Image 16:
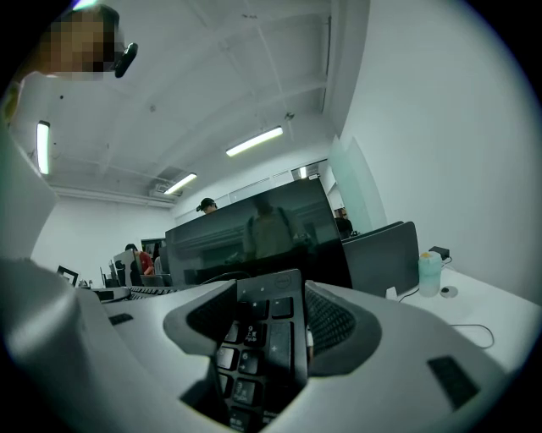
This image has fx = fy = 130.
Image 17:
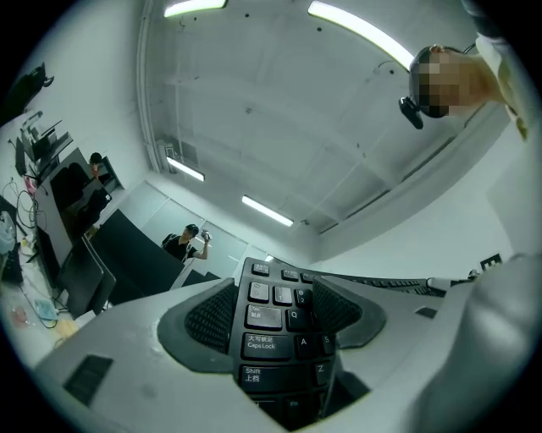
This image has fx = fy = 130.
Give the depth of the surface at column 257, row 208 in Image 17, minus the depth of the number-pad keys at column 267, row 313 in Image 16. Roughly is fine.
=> 2.6 metres
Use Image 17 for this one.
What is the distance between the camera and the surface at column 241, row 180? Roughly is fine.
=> Approximately 3.3 metres
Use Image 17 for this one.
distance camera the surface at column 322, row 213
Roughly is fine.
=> Approximately 3.3 metres
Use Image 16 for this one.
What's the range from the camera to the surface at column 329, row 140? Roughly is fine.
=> Approximately 2.5 metres
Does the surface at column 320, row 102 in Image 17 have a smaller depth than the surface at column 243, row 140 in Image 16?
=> Yes
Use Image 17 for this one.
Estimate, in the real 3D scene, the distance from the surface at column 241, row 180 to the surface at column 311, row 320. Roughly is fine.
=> Approximately 3.5 metres
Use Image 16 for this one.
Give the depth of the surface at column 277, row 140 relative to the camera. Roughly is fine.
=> Approximately 2.8 metres
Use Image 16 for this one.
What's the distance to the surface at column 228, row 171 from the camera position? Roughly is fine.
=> Approximately 3.2 metres
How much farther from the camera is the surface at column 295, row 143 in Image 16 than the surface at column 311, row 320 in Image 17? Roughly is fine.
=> 2.7 metres
